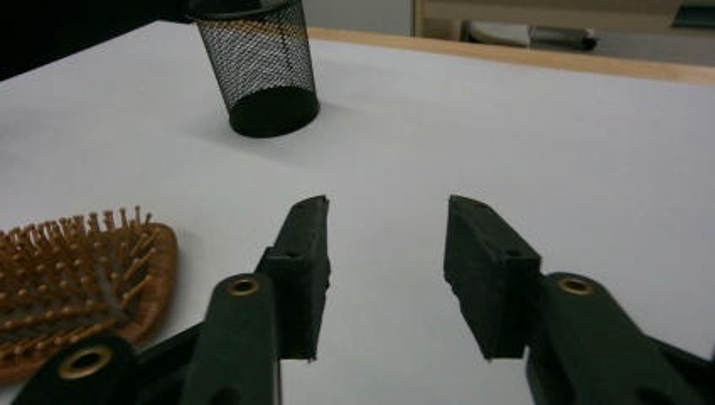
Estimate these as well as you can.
<question>how far away is pixel [589, 237] from the camera in this shot
No need to be exact. Answer in a sentence.</question>
<answer>As far as I can tell, pixel [589, 237] is 20cm from the camera.</answer>
<question>What is the distance between the camera and pixel [515, 26]? No need to be exact. Answer in a sentence.</question>
<answer>Pixel [515, 26] is at a depth of 173cm.</answer>
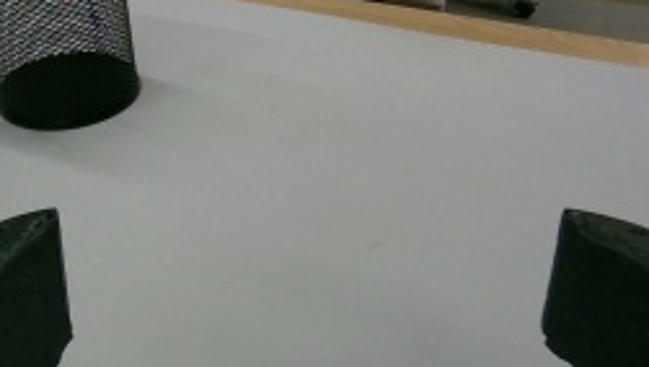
<question>how far away is pixel [549, 24] from the camera in this shot
No need to be exact. Answer in a sentence.</question>
<answer>As far as I can tell, pixel [549, 24] is 197cm from the camera.</answer>
<question>What is the distance between the camera and pixel [381, 213]? No need to be exact. Answer in a sentence.</question>
<answer>Pixel [381, 213] is at a depth of 25cm.</answer>
